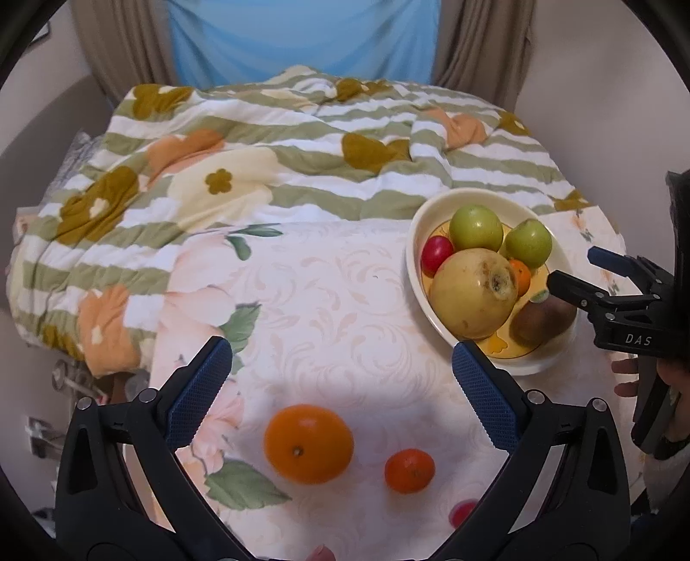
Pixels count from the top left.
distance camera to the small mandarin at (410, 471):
132 mm
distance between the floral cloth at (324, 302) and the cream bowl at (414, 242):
94 mm
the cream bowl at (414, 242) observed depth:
223 mm
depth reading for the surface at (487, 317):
165 mm
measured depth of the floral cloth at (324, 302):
229 mm
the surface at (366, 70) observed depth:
1101 mm
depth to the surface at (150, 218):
518 mm
